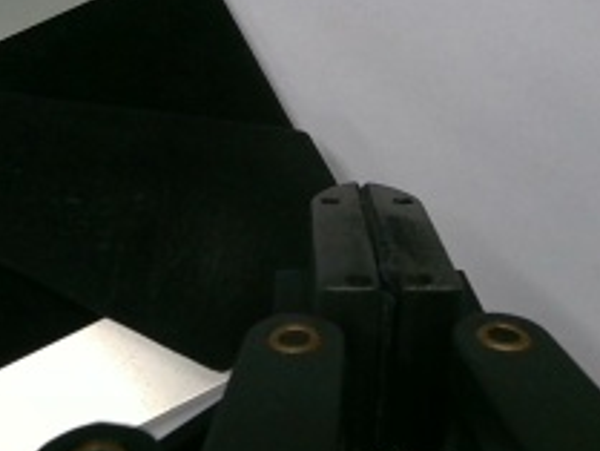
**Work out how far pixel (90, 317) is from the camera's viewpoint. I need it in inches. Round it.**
roughly 6 in

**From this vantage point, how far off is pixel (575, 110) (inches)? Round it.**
roughly 7 in

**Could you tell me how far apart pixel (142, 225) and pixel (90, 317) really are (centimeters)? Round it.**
roughly 3 cm

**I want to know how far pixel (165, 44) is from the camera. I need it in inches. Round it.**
roughly 8 in

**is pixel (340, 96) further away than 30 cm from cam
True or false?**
false

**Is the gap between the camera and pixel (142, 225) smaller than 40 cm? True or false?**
true

